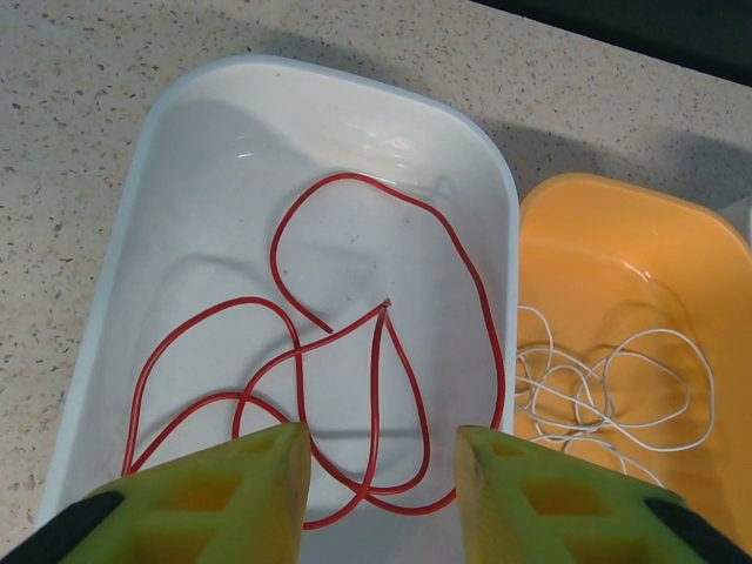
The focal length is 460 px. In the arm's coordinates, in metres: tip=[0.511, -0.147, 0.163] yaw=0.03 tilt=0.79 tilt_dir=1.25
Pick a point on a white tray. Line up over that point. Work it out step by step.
White tray: pixel (351, 129)
Going straight down, the gripper lands at: (288, 422)
Gap right in the image ≈ 0.018 m
Gap up in the image ≈ 0.144 m
Image right, in the arm's axes = (cos(yaw), sin(yaw)) = (cos(0.03), sin(0.03)) = (1.000, 0.030)
Image up, in the arm's axes = (-sin(yaw), cos(yaw)) = (-0.030, 1.000)
Move = gap right · image right + gap up · image up = 0.018 · (1.000, 0.030) + 0.144 · (-0.030, 1.000) = (0.014, 0.145) m
Target = tip + move = (0.511, -0.147) + (0.014, 0.145) = (0.525, -0.002) m
Length of the move = √(0.014² + 0.145²) = 0.146 m
Lined up before moving (within 0.02 m)? 0.146 ≥ 0.02, so no
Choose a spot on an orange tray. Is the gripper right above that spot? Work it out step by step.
Orange tray: pixel (611, 246)
Going straight down, the gripper lands at: (288, 422)
Gap right in the image ≈ 0.193 m
Gap up in the image ≈ 0.106 m
Image right, in the arm's axes = (cos(yaw), sin(yaw)) = (cos(0.03), sin(0.03)) = (1.000, 0.030)
Image up, in the arm's axes = (-sin(yaw), cos(yaw)) = (-0.030, 1.000)
Move = gap right · image right + gap up · image up = 0.193 · (1.000, 0.030) + 0.106 · (-0.030, 1.000) = (0.190, 0.112) m
Target = tip + move = (0.511, -0.147) + (0.190, 0.112) = (0.701, -0.035) m
Length of the move = √(0.190² + 0.112²) = 0.221 m
Lined up (within 0.02 m)? 0.221 ≥ 0.02, so no
